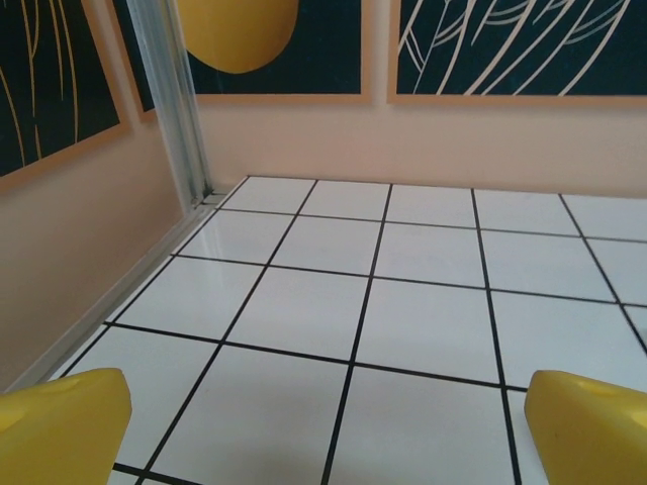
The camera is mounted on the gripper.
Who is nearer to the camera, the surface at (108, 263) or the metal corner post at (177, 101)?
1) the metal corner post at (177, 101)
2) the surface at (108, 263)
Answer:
2
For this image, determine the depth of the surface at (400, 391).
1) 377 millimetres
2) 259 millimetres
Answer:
2
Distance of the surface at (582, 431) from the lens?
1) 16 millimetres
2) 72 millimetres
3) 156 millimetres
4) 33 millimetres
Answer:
2
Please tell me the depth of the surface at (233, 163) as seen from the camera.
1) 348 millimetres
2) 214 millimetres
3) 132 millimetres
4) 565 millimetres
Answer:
4
